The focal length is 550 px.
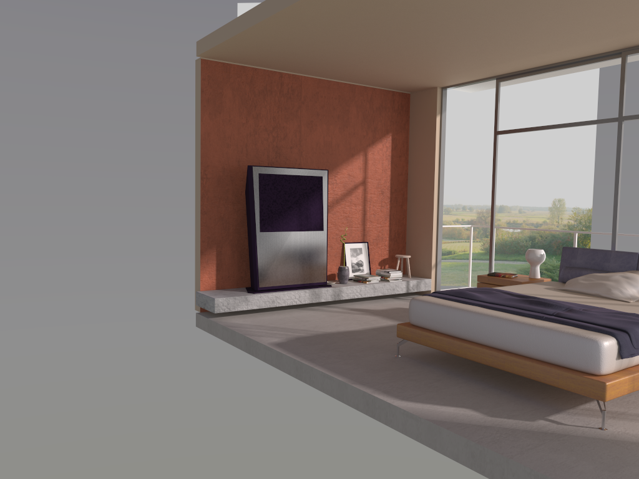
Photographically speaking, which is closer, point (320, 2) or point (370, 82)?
point (320, 2)

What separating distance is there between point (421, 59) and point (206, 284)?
384 centimetres

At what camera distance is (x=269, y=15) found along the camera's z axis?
17.1 feet

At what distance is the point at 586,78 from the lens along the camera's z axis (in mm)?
24065

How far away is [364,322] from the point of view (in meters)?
6.59

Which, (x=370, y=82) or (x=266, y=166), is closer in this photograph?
(x=266, y=166)

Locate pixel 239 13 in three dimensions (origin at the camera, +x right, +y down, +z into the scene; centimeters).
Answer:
(-363, -1032, 2525)

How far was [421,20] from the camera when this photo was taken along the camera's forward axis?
17.3 feet

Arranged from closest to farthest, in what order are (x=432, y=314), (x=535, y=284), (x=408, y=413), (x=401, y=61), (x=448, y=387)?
1. (x=408, y=413)
2. (x=448, y=387)
3. (x=432, y=314)
4. (x=535, y=284)
5. (x=401, y=61)

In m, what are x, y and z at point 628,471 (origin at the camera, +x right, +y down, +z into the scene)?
(1.66, 1.25, 2.98)

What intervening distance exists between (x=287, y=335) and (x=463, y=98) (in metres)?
21.2

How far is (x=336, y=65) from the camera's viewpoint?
277 inches

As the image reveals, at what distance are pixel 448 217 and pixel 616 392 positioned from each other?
21865mm

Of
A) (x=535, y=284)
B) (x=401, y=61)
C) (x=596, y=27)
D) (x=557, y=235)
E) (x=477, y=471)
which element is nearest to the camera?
(x=477, y=471)

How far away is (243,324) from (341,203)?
2.61m

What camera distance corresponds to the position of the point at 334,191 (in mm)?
8029

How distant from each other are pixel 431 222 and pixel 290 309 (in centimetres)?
265

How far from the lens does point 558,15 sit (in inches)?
200

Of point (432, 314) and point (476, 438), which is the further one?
point (432, 314)

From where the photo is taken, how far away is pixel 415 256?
8.72 m

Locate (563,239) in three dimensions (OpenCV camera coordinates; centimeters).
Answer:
(1084, -1, 2461)

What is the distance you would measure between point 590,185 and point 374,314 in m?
20.9

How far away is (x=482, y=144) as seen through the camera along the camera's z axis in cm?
2465
